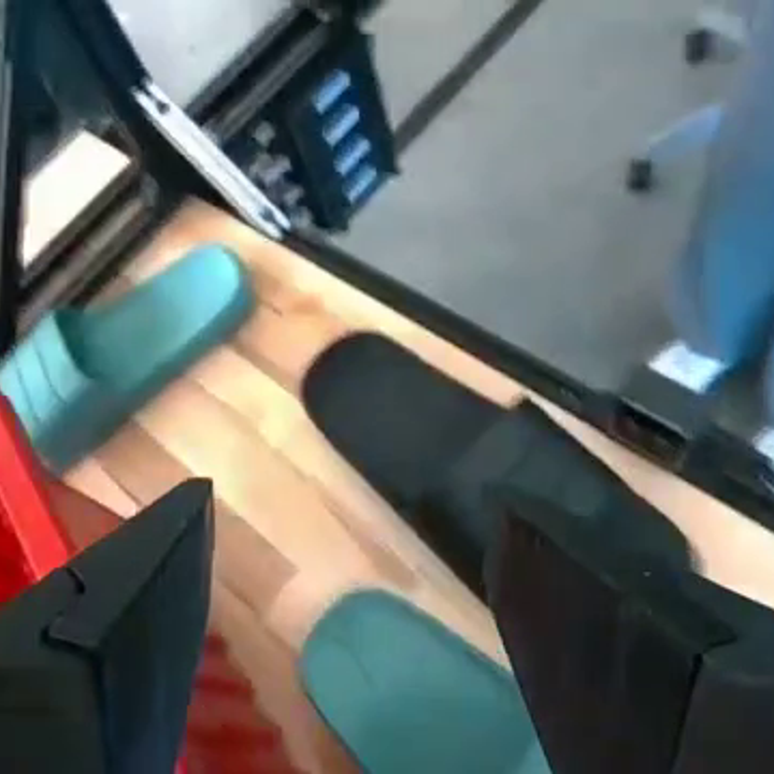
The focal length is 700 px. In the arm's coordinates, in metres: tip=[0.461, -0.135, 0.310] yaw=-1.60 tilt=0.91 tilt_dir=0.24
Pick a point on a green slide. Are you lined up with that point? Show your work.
Green slide: at (405, 671)
Going straight down, the gripper lands at: (510, 707)
Offset right in the picture ~ -0.051 m
Offset up in the picture ~ 0.018 m
Picture right, in the arm's axes = (cos(yaw), sin(yaw)) = (cos(-1.60), sin(-1.60)) = (-0.029, -1.000)
Picture up, in the arm's axes = (-sin(yaw), cos(yaw)) = (1.000, -0.029)
Move = offset right * picture right + offset up * picture up = -0.051 * (-0.029, -1.000) + 0.018 * (1.000, -0.029) = (0.019, 0.050) m
New position = tip + move = (0.461, -0.135) + (0.019, 0.050) = (0.480, -0.085) m
Distance to move = sqrt(0.019**2 + 0.050**2) = 0.053 m
Lined up (within 0.02 m)? 0.053 >= 0.02, so no
